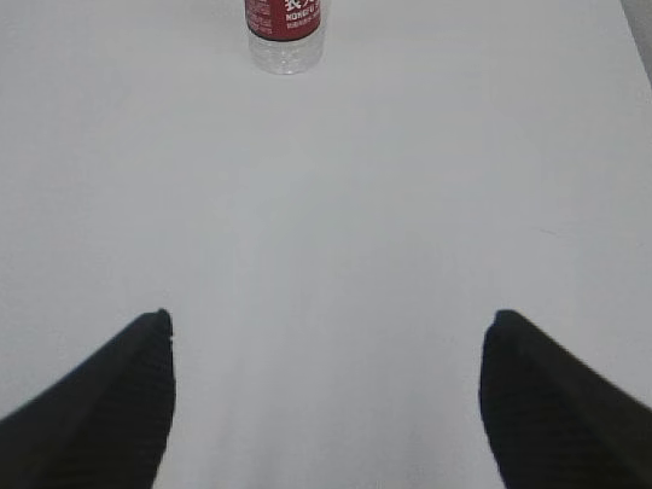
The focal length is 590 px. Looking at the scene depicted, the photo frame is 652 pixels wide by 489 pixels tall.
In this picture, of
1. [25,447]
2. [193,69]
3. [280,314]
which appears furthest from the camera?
[193,69]

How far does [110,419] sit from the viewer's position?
89mm

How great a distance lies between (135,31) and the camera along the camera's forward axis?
0.534m

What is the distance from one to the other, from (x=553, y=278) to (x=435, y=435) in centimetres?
13.2

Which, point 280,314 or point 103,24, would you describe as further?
point 103,24

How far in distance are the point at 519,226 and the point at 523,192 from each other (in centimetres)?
3.2

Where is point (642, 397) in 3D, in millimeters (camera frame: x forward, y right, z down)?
(342, 179, 86)

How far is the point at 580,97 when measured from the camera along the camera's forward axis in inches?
19.05

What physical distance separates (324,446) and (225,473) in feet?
0.174

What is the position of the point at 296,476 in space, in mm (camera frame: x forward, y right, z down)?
(317, -15, 120)

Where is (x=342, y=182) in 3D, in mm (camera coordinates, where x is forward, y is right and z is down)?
(432, 12, -45)

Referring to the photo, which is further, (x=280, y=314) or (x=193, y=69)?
(x=193, y=69)

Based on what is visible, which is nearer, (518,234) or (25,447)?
(25,447)

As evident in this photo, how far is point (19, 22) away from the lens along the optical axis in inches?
21.29

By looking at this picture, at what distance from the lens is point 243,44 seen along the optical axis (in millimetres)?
524

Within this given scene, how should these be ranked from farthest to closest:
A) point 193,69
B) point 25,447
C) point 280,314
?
point 193,69
point 280,314
point 25,447

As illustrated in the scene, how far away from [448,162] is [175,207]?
0.668ft

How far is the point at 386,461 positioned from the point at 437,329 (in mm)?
85

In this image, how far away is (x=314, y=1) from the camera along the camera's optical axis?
0.460 m

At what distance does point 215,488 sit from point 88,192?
0.228 m

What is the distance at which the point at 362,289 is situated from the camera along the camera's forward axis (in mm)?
381

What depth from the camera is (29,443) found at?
0.075 metres

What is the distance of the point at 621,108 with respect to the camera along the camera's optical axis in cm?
47.6
